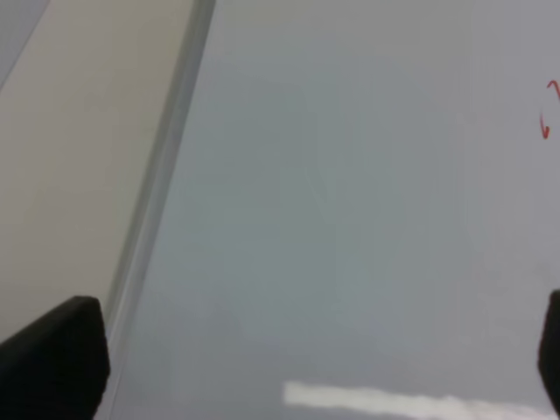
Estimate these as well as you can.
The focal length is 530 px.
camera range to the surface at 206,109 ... 49.0 centimeters.
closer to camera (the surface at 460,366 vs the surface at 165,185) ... The surface at 460,366.
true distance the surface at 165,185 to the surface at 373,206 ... 17.7 centimeters.
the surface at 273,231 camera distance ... 42.4 centimeters.
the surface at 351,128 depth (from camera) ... 46.9 centimeters.
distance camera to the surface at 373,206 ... 43.0 centimeters.
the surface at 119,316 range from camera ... 39.1 centimeters.
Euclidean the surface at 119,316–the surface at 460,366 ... 24.2 centimeters.
